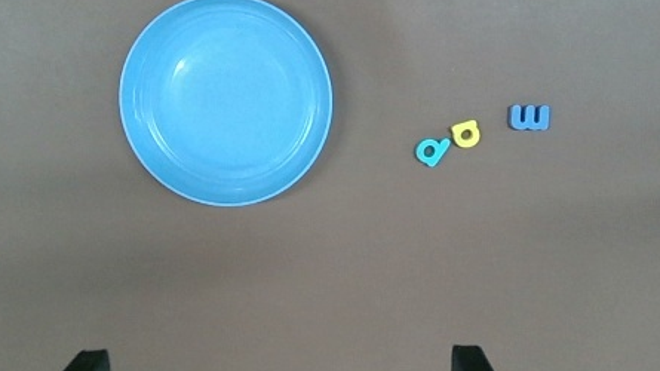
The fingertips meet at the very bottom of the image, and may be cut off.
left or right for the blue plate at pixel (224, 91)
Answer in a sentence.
To center on the blue plate at pixel (224, 91), the arm must translate left.
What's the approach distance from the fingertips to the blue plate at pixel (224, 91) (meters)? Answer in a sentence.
Projected onto the approach axis, the distance from the fingertips to the blue plate at pixel (224, 91) comes to 0.396 meters.
